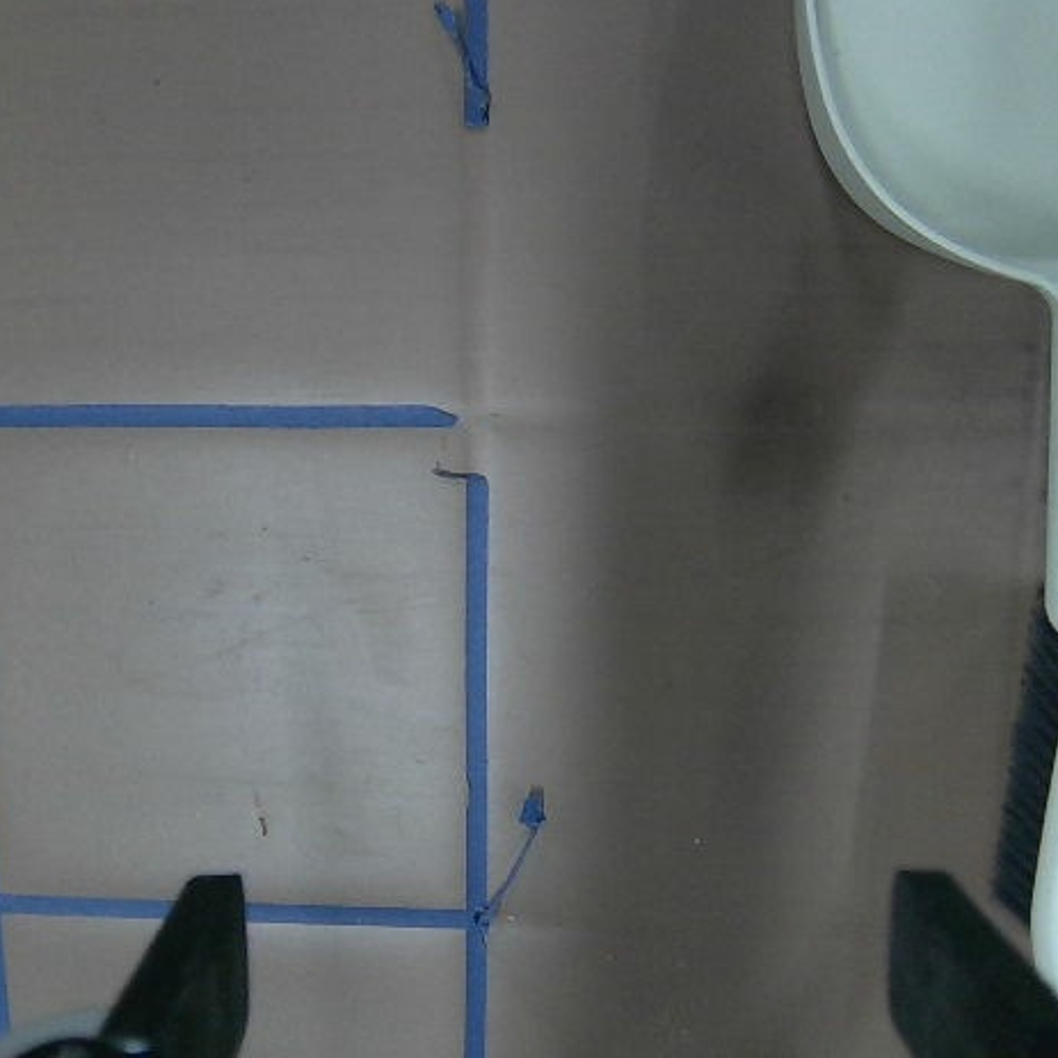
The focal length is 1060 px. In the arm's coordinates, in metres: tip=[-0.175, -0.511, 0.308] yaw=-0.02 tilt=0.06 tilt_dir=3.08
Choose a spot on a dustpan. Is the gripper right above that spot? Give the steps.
Dustpan: at (1015, 99)
Where the gripper would land: (570, 562)
Gap right in the picture ≈ 0.184 m
Gap up in the picture ≈ 0.193 m
Picture right, in the arm's axes = (cos(yaw), sin(yaw)) = (cos(-0.02), sin(-0.02)) = (1.000, -0.020)
Picture up, in the arm's axes = (-sin(yaw), cos(yaw)) = (0.020, 1.000)
Move = gap right × picture right + gap up × picture up = 0.184 × (1.000, -0.020) + 0.193 × (0.020, 1.000) = (0.188, 0.189) m
New position = tip + move = (-0.175, -0.511) + (0.188, 0.189) = (0.013, -0.322) m
Distance to move = √(0.188² + 0.189²) = 0.267 m
Lined up (within 0.02 m)? 0.267 ≥ 0.02, so no
